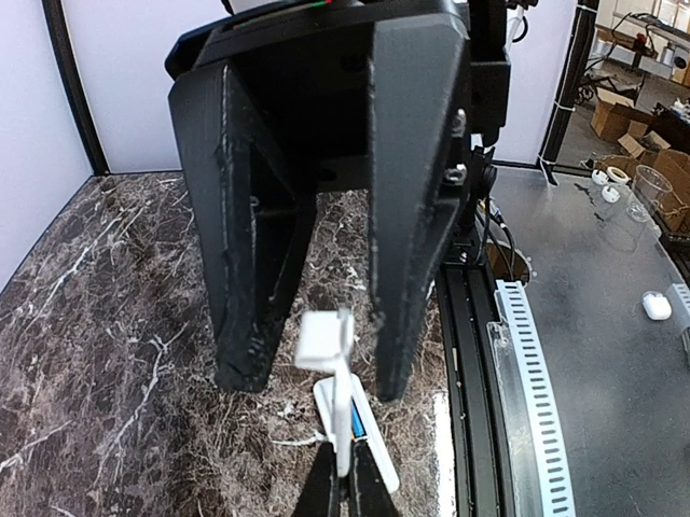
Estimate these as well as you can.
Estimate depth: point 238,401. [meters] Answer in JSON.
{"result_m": 0.362}
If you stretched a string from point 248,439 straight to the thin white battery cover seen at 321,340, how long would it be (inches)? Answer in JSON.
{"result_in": 12.8}
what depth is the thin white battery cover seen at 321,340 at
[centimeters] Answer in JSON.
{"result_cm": 6.3}
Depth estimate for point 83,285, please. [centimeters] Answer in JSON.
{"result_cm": 47.2}
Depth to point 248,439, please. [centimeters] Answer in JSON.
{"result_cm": 33.2}
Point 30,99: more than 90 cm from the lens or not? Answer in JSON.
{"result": false}
